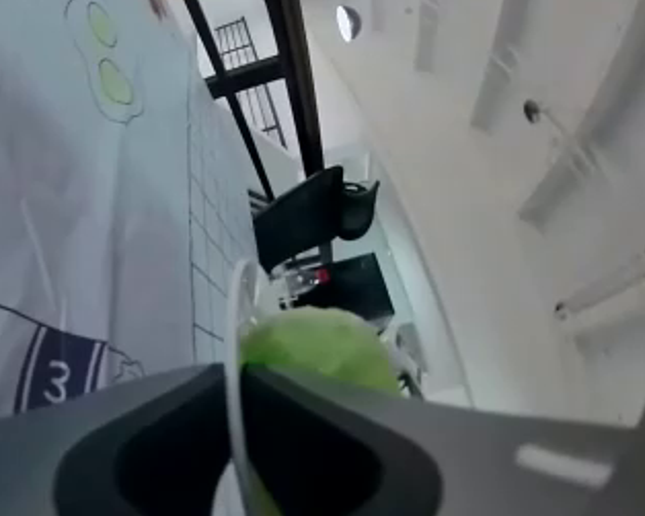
(1) Could you figure out which of the spot at pixel (467, 352) and the spot at pixel (321, 297) is farther away?
A: the spot at pixel (321, 297)
B: the spot at pixel (467, 352)
Solution: B
(2) distance camera the spot at pixel (446, 122)
A: 13.6 feet
B: 23.4 feet
C: 40.4 feet
Solution: A
(3) how far between the spot at pixel (467, 352) and the spot at pixel (311, 237)
A: 14.2 feet
B: 9.8 feet
Solution: B
(4) How far off is the spot at pixel (144, 262) from the spot at pixel (321, 297)?
A: 7.5 feet
B: 4.7 feet
Solution: B
(5) Can you tell how much farther the camera is from the spot at pixel (311, 237) than from the spot at pixel (155, 358)?
A: 3.4 feet
B: 5.4 feet
Solution: A
(6) Which is the closer of the two, the spot at pixel (454, 31) or the spot at pixel (144, 262)?
A: the spot at pixel (144, 262)
B: the spot at pixel (454, 31)
Solution: A
(7) Between the spot at pixel (446, 122) and the spot at pixel (155, 358), how far is it?
A: 8.4 feet
B: 15.7 feet
Solution: B
